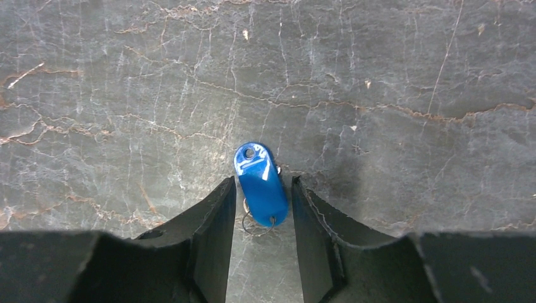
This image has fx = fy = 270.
the blue plastic-headed key ahead of fingertips along the gripper's axis:
0.6 centimetres
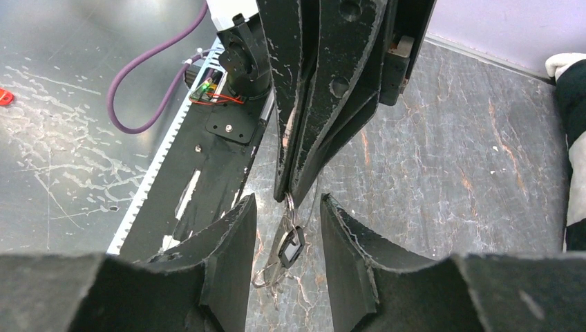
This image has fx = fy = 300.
the thin metal strip at (210, 63) ahead of fingertips along the gripper's axis:
35.3 centimetres
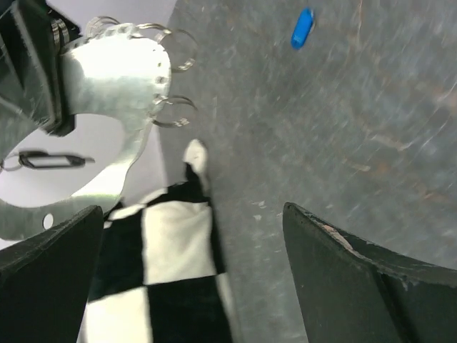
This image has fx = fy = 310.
the blue key ahead of fingertips along the gripper's axis:
30.2 centimetres
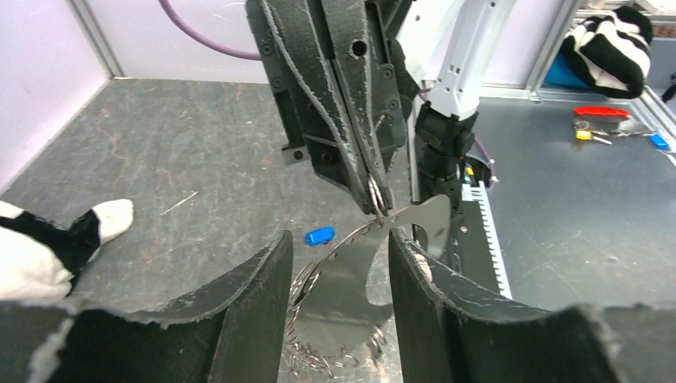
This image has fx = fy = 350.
the blue key at (320, 235) ahead of fingertips along the gripper's axis:
20.7 centimetres
